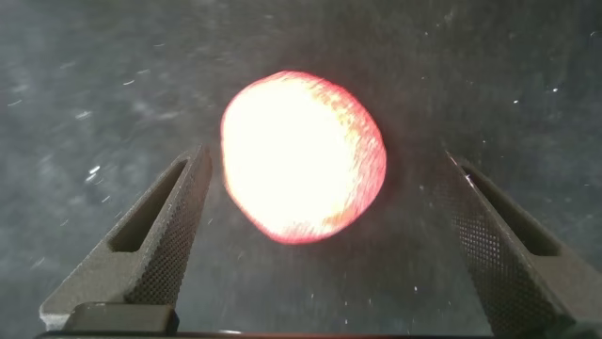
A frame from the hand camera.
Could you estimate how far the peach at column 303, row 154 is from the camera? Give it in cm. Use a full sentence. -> The z-distance from the camera to the peach at column 303, row 154 is 10.2 centimeters.
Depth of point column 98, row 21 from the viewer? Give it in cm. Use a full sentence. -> The camera is separated from point column 98, row 21 by 14.6 centimeters.
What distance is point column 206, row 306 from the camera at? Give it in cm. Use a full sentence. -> The estimated depth of point column 206, row 306 from the camera is 21.8 centimeters.
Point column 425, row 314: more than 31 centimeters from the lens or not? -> No
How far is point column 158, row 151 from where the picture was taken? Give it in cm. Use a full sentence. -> The distance between the lens and point column 158, row 151 is 17.1 centimeters.
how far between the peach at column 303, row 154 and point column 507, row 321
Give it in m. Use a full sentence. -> The vector from the peach at column 303, row 154 to point column 507, row 321 has a length of 0.074 meters.
